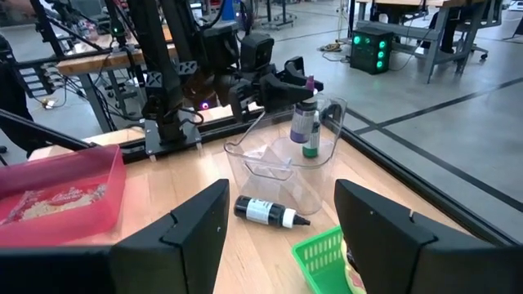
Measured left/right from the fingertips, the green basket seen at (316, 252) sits 6 centimeters to the right.
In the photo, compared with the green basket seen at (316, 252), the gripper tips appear higher.
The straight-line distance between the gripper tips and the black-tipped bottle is 31 centimeters.
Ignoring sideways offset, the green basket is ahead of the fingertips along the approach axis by 17 centimeters.
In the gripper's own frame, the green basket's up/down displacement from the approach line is 19 centimeters down.
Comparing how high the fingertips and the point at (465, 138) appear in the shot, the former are lower.
